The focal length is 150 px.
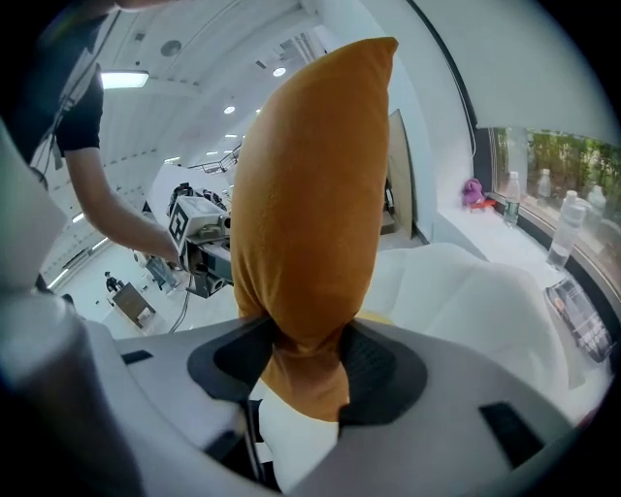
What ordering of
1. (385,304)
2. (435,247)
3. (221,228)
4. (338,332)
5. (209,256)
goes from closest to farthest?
(338,332) < (209,256) < (221,228) < (435,247) < (385,304)

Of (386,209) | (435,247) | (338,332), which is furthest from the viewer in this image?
(386,209)

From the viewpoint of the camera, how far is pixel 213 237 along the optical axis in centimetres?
20.7

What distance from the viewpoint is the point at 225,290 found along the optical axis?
1.624 meters

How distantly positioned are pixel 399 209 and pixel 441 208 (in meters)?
0.787

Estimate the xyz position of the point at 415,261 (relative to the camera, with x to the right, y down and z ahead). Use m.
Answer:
(0.416, 0.063, 0.491)

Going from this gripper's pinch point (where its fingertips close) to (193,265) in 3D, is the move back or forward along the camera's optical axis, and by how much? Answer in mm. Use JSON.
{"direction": "forward", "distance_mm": 85}

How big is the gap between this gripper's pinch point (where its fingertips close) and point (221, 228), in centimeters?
19.7

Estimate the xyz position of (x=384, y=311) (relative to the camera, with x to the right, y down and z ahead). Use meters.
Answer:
(0.309, 0.266, 0.524)

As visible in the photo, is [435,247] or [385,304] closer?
[435,247]

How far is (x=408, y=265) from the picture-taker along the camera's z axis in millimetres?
514

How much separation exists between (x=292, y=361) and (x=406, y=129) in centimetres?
125.3

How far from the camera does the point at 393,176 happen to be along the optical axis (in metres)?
1.328

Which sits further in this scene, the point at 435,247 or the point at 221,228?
the point at 435,247

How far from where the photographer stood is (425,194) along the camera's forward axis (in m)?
0.786

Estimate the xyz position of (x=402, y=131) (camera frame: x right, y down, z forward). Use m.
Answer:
(0.660, -0.798, 0.770)

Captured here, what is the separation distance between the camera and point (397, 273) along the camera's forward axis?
0.540m

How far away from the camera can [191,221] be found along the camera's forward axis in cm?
17.6

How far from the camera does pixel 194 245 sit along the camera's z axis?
0.587ft

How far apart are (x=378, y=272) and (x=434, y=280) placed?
0.758 ft

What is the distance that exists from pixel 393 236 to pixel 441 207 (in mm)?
679

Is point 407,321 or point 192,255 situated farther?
point 407,321

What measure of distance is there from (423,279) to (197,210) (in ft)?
2.172

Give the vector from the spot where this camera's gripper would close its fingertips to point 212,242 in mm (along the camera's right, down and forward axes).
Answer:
(-136, -58, 90)

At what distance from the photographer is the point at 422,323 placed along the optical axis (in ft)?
1.276

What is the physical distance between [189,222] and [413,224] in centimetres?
153.9

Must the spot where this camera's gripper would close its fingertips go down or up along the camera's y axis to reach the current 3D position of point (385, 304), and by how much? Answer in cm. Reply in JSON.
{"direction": "down", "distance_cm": 18.6}
